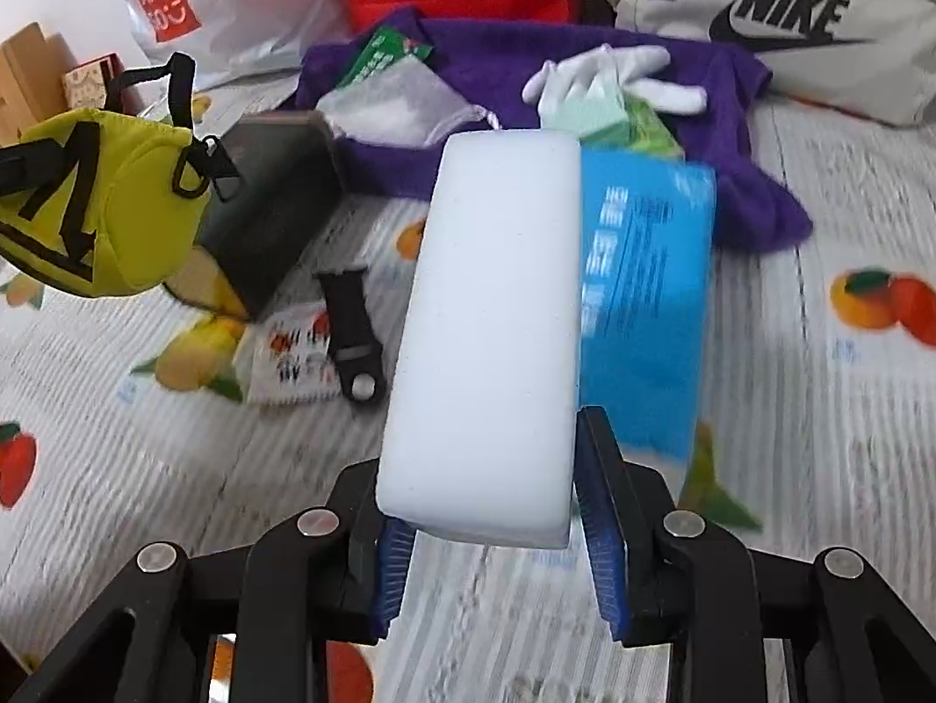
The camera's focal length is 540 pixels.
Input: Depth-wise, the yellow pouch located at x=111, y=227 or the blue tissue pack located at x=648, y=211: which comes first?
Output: the yellow pouch
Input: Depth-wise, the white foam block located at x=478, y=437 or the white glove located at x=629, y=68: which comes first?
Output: the white foam block
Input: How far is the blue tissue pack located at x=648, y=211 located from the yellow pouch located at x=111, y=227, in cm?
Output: 20.5 centimetres
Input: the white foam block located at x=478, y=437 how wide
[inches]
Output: 1.2 inches
